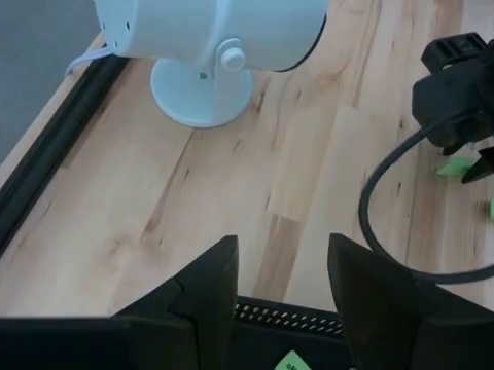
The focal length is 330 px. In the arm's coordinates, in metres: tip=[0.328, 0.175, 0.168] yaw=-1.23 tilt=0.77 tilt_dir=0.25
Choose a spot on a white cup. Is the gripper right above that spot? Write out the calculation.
White cup: pixel (208, 46)
Going straight down, the gripper lands at: (253, 296)
Offset right in the image ~ -0.037 m
Offset up in the image ~ 0.149 m
Image right, in the arm's axes = (cos(yaw), sin(yaw)) = (cos(-1.23), sin(-1.23)) = (0.334, -0.942)
Image up, in the arm's axes = (-sin(yaw), cos(yaw)) = (0.942, 0.334)
Move = offset right * image right + offset up * image up = -0.037 * (0.334, -0.942) + 0.149 * (0.942, 0.334) = (0.128, 0.085) m
New position = tip + move = (0.328, 0.175) + (0.128, 0.085) = (0.456, 0.260) m
Length of the move = sqrt(0.128**2 + 0.085**2) = 0.154 m
Lined up (within 0.02 m)? 0.154 >= 0.02, so no
